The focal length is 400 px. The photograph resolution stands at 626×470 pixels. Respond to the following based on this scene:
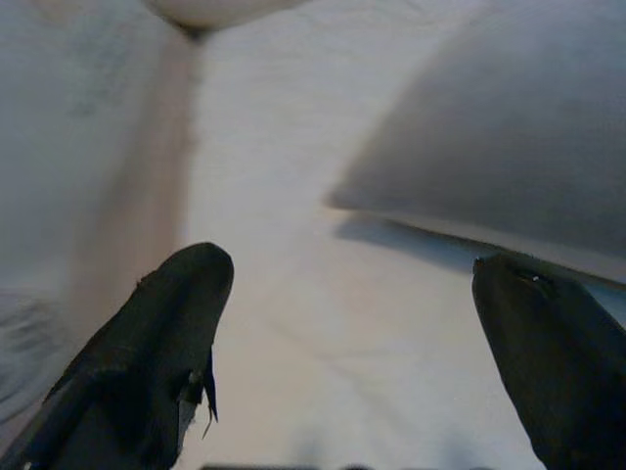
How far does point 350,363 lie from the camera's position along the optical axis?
275mm

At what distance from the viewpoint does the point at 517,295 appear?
82 millimetres

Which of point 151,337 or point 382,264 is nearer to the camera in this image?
point 151,337

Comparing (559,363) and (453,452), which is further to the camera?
(453,452)

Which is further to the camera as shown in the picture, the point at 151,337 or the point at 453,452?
the point at 453,452

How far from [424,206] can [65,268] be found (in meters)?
0.269

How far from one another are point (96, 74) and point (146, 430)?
53.0cm

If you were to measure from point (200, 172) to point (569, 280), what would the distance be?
483mm

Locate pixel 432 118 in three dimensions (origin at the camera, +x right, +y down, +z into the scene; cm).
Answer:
(7.4, -7.6, 25.7)

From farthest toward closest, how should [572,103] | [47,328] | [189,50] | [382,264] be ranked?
[189,50]
[382,264]
[47,328]
[572,103]

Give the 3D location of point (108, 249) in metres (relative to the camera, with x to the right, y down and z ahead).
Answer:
(-0.186, 0.011, 0.355)

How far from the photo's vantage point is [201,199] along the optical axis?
465mm

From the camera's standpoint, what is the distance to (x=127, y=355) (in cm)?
6.0

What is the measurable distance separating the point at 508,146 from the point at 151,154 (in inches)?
16.73

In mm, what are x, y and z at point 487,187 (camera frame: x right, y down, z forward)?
(101, -29, 236)

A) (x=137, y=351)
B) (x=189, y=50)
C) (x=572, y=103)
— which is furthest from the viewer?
(x=189, y=50)

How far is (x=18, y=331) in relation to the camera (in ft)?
0.801

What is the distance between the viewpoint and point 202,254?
9.2 cm

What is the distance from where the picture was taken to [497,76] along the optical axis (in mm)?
235

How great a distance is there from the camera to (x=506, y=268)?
0.286 feet

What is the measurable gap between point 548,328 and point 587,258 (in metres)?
0.177

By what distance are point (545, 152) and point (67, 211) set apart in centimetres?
35.2

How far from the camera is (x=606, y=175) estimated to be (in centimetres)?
19.5
